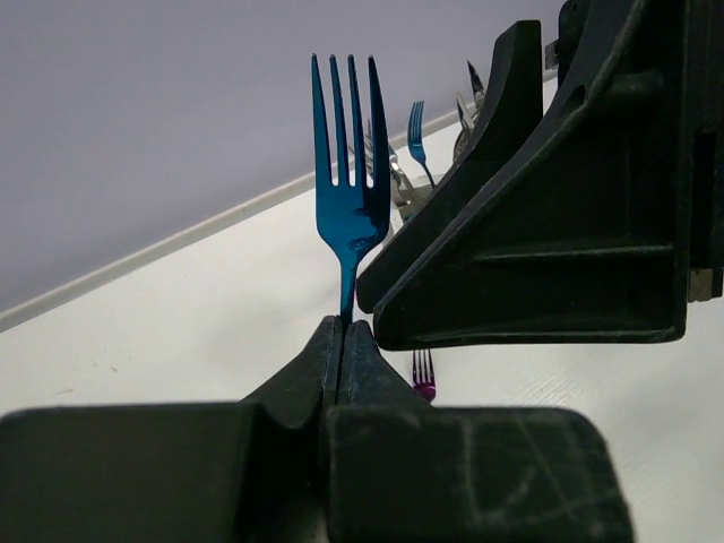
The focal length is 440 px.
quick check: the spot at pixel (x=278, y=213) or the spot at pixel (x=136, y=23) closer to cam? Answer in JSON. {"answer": "spot at pixel (x=136, y=23)"}
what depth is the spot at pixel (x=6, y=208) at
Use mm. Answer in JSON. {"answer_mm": 501}
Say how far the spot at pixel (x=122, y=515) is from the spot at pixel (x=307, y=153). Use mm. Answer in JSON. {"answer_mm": 697}
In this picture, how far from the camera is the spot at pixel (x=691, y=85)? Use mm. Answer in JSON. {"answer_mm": 104}
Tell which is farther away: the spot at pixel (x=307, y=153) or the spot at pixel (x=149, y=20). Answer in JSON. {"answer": "spot at pixel (x=307, y=153)"}
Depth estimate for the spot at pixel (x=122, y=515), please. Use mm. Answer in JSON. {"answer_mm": 29}
